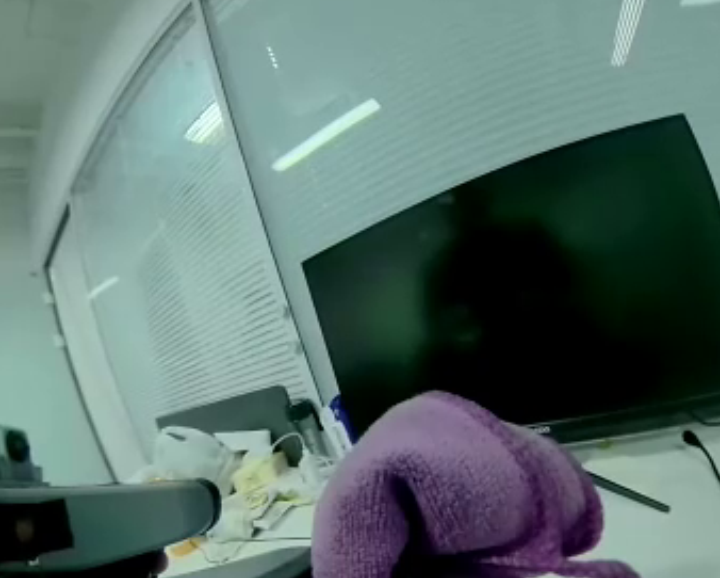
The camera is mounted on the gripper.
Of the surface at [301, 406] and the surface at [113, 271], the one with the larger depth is the surface at [113, 271].
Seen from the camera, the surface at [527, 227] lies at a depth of 15.6 inches.
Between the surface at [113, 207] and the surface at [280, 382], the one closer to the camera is the surface at [280, 382].
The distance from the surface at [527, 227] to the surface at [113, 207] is 60.5 inches.
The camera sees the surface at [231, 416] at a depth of 34.3 inches.
